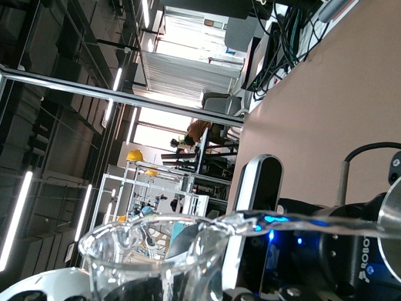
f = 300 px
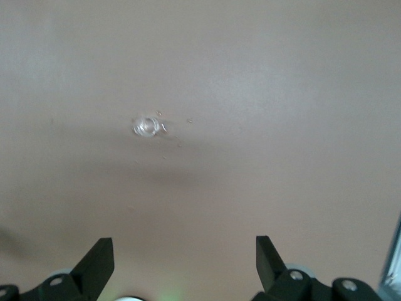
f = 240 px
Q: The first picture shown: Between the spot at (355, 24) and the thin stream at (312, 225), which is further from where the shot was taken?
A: The spot at (355, 24).
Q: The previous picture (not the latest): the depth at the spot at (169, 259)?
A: ~5.3 inches.
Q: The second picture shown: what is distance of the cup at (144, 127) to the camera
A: ~24.8 inches.
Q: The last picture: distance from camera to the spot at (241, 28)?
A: ~23.0 inches.
